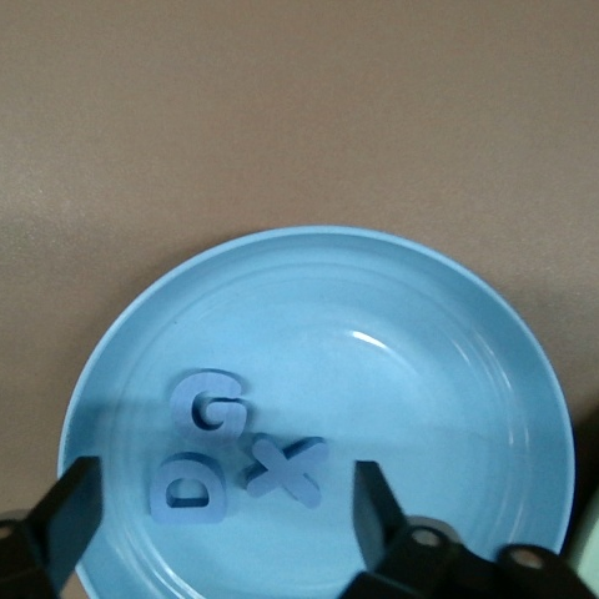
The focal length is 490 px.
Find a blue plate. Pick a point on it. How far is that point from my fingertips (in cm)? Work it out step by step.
Where the fingertips would meet: pixel (228, 487), depth ≈ 16.4 cm
Blue plate: pixel (442, 413), depth ≈ 20.2 cm
Forward = object depth - fingertip depth = 20.2 - 16.4 = 3.8 cm
Right of the fingertips ≈ 8.7 cm
Down from the fingertips ≈ -1.7 cm
Distance = sqrt(forward^2 + right^2 + down^2) = sqrt(3.8^2 + 8.7^2 + (-1.7)^2) = 9.6 cm
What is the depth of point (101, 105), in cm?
19.4
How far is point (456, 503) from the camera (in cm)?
20.6
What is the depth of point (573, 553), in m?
0.193
